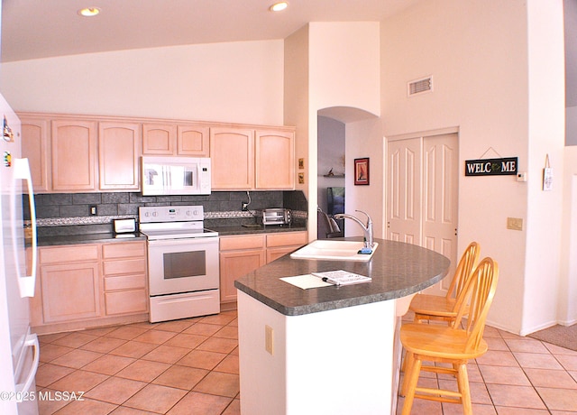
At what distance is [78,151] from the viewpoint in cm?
413

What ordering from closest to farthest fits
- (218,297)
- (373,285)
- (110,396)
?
1. (373,285)
2. (110,396)
3. (218,297)

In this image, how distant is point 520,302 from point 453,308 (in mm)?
1654

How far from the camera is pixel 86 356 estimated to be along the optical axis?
338 centimetres

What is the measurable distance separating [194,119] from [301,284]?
3.54 meters

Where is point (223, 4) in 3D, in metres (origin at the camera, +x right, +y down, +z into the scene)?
(-0.61, -1.90, 3.89)

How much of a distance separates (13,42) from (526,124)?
15.2 ft

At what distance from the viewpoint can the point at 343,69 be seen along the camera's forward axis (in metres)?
5.08

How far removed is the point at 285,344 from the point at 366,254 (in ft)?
3.88

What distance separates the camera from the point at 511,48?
378 centimetres

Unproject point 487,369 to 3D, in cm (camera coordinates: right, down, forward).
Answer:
(150, 122, 311)

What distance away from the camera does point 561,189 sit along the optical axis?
405 cm

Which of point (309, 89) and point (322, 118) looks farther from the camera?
point (322, 118)

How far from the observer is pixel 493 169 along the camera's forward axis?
3.96m

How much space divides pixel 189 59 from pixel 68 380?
3.65 m

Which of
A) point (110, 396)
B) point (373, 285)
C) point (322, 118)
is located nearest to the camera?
point (373, 285)

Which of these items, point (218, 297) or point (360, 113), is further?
point (360, 113)

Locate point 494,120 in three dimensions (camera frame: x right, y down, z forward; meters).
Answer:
(1.97, -0.83, 3.95)

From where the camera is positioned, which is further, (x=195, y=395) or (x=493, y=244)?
(x=493, y=244)

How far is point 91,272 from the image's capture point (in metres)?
3.96

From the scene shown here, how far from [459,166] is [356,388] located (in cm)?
307

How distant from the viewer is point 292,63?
5262 mm

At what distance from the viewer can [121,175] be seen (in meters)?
4.33
